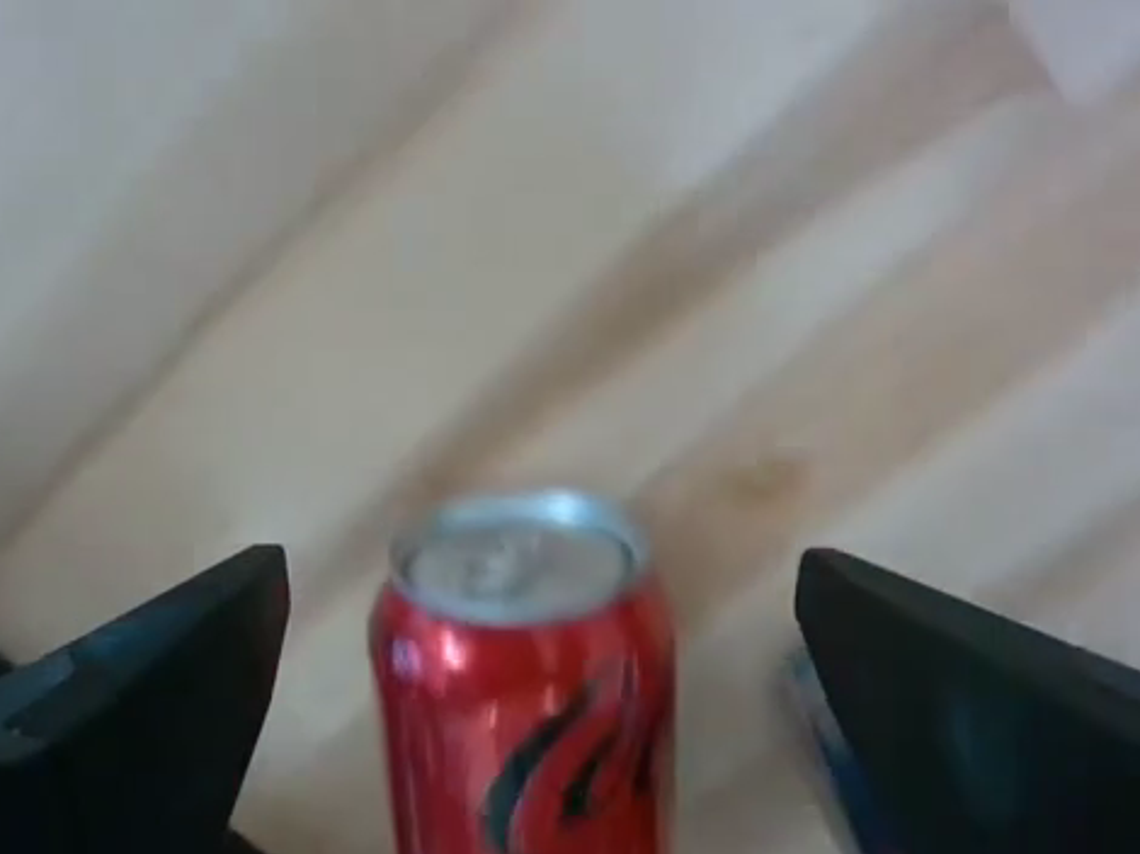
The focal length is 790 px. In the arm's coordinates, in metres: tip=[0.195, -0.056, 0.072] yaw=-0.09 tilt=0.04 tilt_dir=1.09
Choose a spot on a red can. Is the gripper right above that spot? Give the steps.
Red can: at (522, 639)
Going straight down, the gripper lands at: (510, 414)
Gap right in the picture ≈ -0.001 m
Gap up in the picture ≈ -0.024 m
Picture right, in the arm's axes = (cos(yaw), sin(yaw)) = (cos(-0.09), sin(-0.09)) = (0.996, -0.090)
Picture up, in the arm's axes = (-sin(yaw), cos(yaw)) = (0.090, 0.996)
Move = gap right × picture right + gap up × picture up = -0.001 × (0.996, -0.090) + (-0.024) × (0.090, 0.996) = (-0.003, -0.024) m
New position = tip + move = (0.195, -0.056) + (-0.003, -0.024) = (0.192, -0.080) m
Length of the move = √((-0.003)² + (-0.024)²) = 0.024 m
Lined up (within 0.02 m)? 0.024 ≥ 0.02, so no
